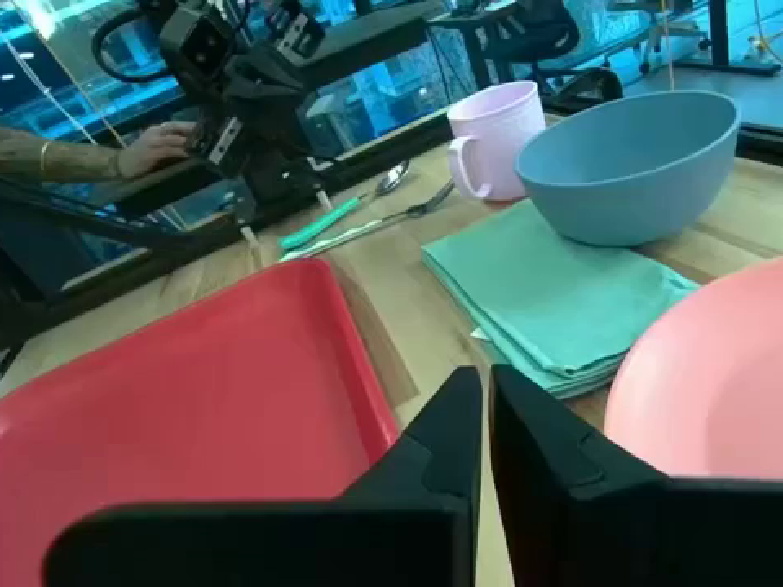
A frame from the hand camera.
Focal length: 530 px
Prompt: Horizontally in the photo, is the path from the pink mug to the tray @ (x=222, y=408) to the right or to the left?
Response: Left.

Prompt: Where is the tray @ (x=222, y=408) relative to the blue bowl @ (x=614, y=204) in the image, left or right?
Response: Left.

Prompt: Moving the tray @ (x=222, y=408) toward the pink mug: up or down, as seen in the picture?
Response: Up.

Prompt: quick one: in the image, would the tray @ (x=222, y=408) go down or up to get to the blue bowl @ (x=614, y=204)?
Response: Up.

